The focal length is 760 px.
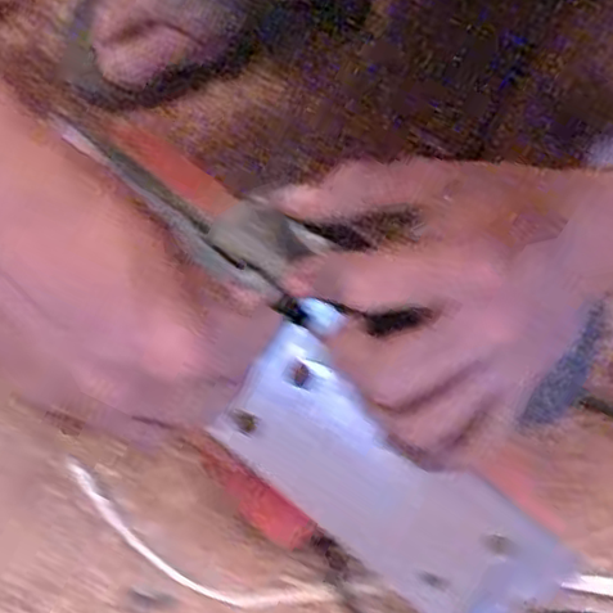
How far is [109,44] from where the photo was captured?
1.625 ft

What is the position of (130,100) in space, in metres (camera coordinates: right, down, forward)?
(-0.115, -0.134, 0.490)

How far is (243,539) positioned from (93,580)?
0.281ft

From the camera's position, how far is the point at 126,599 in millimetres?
409

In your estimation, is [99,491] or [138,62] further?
[138,62]

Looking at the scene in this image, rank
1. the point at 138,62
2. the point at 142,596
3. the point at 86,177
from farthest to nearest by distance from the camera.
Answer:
the point at 138,62
the point at 142,596
the point at 86,177

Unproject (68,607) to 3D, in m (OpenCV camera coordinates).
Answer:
(-0.129, 0.164, 0.404)

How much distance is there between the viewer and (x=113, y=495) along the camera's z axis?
1.371 ft

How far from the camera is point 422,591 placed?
407mm

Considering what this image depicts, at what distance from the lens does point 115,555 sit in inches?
16.30

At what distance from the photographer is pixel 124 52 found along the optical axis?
491 millimetres

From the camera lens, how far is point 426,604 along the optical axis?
0.405 metres

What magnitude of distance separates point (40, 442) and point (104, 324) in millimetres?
216

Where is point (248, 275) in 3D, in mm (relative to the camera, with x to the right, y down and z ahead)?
(-24, -13, 317)

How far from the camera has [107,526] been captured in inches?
16.44

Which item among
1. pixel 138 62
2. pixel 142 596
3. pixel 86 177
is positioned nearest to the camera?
pixel 86 177

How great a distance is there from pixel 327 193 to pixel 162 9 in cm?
25.4

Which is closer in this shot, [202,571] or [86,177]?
[86,177]

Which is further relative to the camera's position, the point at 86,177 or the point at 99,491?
the point at 99,491

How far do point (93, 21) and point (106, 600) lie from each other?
37.6cm

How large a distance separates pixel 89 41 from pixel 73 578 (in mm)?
345

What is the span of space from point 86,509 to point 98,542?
0.064ft

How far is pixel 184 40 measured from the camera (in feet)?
1.613
